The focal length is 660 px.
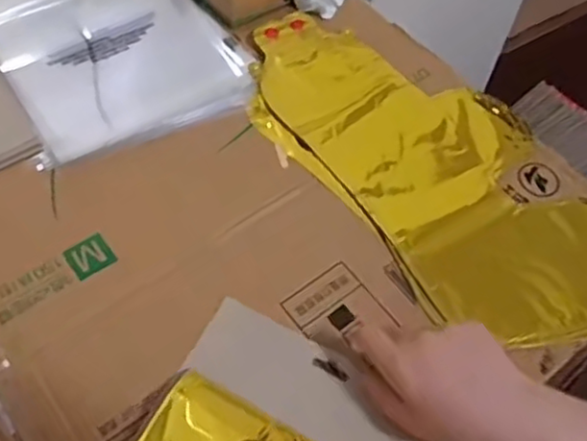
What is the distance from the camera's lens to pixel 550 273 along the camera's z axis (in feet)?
1.83

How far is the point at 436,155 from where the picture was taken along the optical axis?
612 mm

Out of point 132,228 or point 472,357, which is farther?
point 132,228

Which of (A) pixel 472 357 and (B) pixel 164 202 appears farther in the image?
(B) pixel 164 202

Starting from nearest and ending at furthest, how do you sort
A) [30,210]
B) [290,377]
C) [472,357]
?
[472,357]
[290,377]
[30,210]

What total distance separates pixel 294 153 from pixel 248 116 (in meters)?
0.06

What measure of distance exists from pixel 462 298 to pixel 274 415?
0.581ft

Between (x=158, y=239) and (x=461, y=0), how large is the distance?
1.12 metres

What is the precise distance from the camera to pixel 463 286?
0.54 metres

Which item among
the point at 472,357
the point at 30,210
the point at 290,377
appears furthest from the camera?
the point at 30,210

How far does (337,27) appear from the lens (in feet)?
2.30

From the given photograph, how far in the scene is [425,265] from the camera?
0.55 meters

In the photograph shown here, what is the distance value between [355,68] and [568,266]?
277mm

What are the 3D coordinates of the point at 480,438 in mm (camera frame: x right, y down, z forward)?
(117, 136, 427)

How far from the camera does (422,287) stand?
1.786ft

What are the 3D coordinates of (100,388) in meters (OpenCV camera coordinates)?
(-0.139, 0.120, 0.485)

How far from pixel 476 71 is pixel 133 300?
123.0 cm

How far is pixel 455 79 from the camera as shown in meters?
0.68

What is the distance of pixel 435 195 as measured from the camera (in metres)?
0.58

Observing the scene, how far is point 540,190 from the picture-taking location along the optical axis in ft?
2.02

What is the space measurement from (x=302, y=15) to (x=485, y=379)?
1.454 feet

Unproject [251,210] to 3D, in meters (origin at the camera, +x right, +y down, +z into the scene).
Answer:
(-0.037, -0.009, 0.575)

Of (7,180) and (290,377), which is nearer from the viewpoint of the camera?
(290,377)
